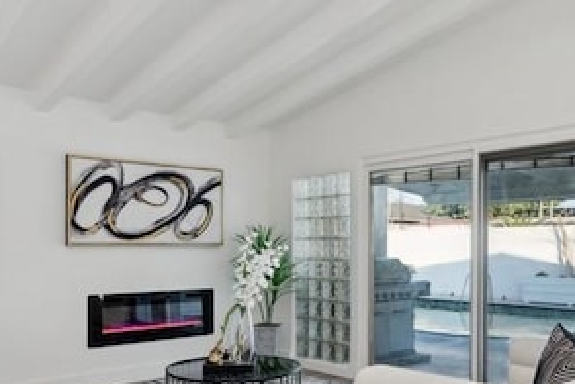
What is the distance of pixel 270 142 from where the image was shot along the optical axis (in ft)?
20.8

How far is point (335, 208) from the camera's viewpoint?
5.57 m

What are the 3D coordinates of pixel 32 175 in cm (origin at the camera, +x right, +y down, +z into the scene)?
(-207, -11, 488)

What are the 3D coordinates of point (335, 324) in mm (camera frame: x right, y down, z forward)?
(464, 1275, 5433)

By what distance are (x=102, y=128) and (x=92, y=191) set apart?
577 millimetres

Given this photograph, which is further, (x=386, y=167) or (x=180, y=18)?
(x=386, y=167)

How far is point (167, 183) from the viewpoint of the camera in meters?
5.55

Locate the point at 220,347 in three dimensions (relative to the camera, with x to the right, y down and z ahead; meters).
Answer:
(-0.42, 0.98, 3.55)

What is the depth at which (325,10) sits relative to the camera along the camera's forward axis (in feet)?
13.6

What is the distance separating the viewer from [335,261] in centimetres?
551

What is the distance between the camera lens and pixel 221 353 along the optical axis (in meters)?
3.51

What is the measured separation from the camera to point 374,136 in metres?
5.26

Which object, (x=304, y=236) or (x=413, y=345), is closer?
(x=413, y=345)

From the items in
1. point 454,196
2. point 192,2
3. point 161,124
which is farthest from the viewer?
point 161,124

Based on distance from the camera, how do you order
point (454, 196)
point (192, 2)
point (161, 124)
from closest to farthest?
point (192, 2) → point (454, 196) → point (161, 124)

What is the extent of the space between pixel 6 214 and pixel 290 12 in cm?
272

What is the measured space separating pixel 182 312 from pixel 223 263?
0.66 m

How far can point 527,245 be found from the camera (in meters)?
4.19

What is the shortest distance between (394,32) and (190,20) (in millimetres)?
1517

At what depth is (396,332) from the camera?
5.04 meters

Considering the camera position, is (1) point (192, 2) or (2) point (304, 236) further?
(2) point (304, 236)

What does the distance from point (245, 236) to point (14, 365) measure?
2422mm

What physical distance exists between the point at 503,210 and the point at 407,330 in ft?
4.48
